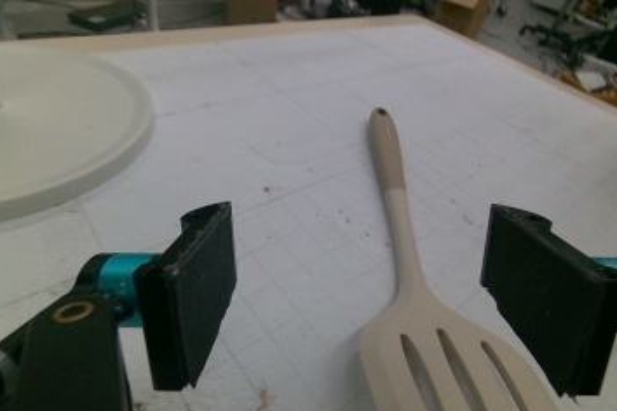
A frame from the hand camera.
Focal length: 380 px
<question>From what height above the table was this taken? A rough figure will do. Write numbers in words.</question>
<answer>Seventeen centimetres</answer>
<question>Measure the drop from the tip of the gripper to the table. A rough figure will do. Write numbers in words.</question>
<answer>Nine centimetres</answer>
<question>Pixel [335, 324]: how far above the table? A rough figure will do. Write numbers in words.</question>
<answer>Zero centimetres</answer>
